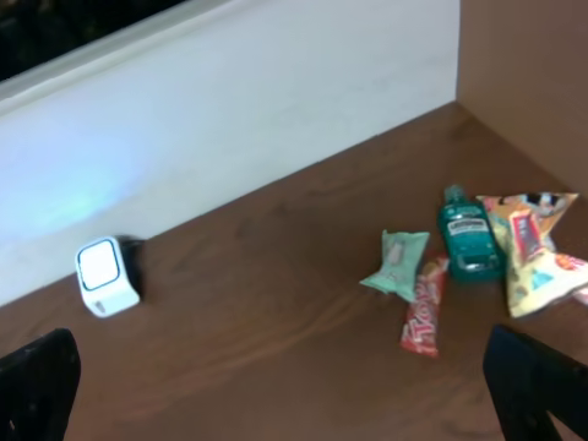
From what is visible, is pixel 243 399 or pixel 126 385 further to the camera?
pixel 126 385

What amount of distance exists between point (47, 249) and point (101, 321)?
0.593ft

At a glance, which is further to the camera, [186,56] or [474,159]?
[474,159]

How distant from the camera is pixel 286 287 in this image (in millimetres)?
697

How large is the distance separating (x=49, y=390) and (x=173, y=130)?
662 millimetres

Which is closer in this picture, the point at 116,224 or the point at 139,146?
the point at 139,146

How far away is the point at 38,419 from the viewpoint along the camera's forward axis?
7.5 cm

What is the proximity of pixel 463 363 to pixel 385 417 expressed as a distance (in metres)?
0.13

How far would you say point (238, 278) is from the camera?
73.1cm

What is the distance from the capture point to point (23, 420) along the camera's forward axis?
0.07 m

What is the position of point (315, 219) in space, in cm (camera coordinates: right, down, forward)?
(4.0, -0.1, 77.3)

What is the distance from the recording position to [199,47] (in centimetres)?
61.2

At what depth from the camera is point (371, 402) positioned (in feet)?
1.82

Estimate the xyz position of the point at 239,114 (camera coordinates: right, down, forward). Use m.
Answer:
(-0.100, -0.193, 0.718)

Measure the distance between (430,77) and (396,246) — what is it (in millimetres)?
390

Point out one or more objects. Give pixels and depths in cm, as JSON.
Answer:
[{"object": "teal bottle", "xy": [469, 243], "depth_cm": 63.3}, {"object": "red bar", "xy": [424, 321], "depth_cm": 58.8}, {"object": "mint packet", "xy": [395, 265], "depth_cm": 64.1}, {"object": "yellow chip bag", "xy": [531, 250], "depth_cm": 56.9}]

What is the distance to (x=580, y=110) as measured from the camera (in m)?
0.61

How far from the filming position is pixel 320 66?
71.4cm
